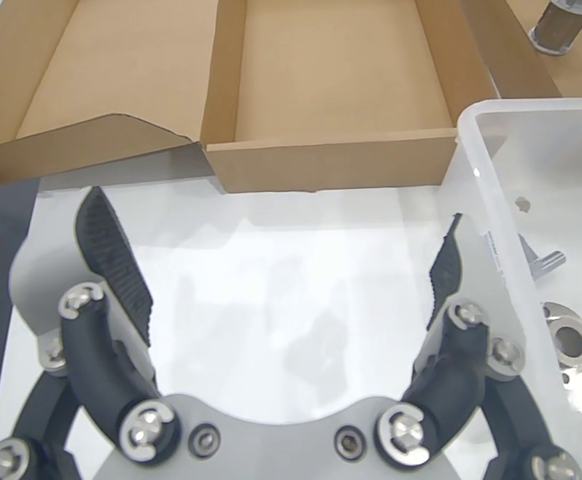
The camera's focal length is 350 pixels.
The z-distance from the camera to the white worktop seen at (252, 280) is 0.272 metres.
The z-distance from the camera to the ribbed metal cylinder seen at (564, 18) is 0.314 metres.
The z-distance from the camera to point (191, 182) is 0.304 metres.
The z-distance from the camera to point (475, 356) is 0.081 metres.
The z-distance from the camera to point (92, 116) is 0.285 metres.
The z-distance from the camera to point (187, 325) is 0.260 metres.
